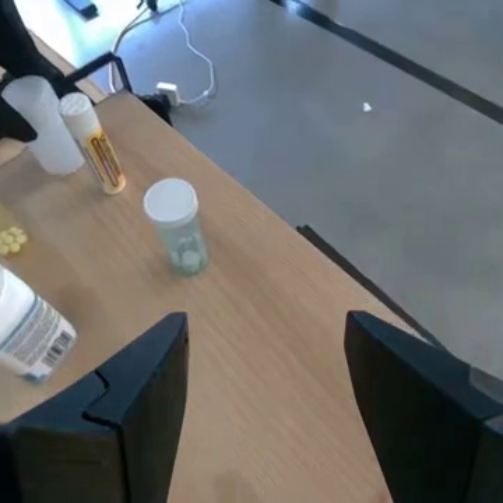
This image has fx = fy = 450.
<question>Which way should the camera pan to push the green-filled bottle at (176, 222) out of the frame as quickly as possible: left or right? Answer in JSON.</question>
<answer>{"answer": "right"}</answer>
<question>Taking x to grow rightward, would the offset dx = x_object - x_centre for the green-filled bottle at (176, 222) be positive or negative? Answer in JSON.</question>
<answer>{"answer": "negative"}</answer>
